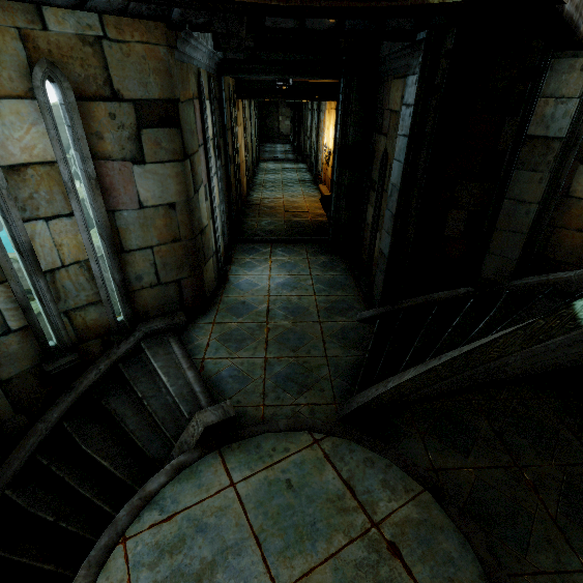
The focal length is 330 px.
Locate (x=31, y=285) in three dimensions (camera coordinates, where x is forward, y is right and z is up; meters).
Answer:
(4.63, -3.55, 0.08)

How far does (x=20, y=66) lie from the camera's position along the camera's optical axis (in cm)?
355

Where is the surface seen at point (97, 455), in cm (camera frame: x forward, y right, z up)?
(431, -251, -213)

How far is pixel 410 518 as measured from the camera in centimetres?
308

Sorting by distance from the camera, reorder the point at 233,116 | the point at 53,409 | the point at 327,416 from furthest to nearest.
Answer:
the point at 233,116 → the point at 53,409 → the point at 327,416

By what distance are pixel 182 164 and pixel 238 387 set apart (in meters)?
3.27

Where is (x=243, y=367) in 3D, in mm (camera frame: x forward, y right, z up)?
(4883, -699, -1120)

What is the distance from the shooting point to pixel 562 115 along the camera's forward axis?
11.5 ft

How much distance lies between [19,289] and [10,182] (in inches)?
49.8

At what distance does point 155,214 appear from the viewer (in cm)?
492

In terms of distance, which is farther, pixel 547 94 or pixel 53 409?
pixel 53 409

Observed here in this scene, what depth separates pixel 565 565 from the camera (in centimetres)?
274

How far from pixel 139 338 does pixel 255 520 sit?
10.9ft

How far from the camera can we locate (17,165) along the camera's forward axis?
150 inches

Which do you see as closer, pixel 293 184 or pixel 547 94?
pixel 547 94

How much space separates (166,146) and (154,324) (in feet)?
8.80

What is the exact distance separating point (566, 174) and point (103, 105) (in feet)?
18.1

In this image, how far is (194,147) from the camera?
518 cm

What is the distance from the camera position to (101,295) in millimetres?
4900

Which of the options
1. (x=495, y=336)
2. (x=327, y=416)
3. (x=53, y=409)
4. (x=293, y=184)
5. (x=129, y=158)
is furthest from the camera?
(x=293, y=184)

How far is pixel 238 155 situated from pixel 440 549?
10661mm

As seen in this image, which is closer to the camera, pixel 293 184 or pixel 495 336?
pixel 495 336

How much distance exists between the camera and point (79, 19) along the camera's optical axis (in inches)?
144
